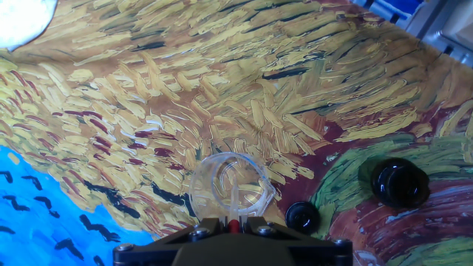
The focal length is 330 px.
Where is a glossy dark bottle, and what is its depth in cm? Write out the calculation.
Pixel: (392, 177)
Edge pixels: (394, 158), (394, 207)
Apparent span = 207 − 158 = 49 px
Physical span ≈ 5.2 cm
Distance from the camera = focal length × physical span / apparent span = 330 × 5.2 / 49 = 35.0 cm
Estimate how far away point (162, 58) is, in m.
0.48
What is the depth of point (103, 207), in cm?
48.0
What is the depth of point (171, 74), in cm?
47.4
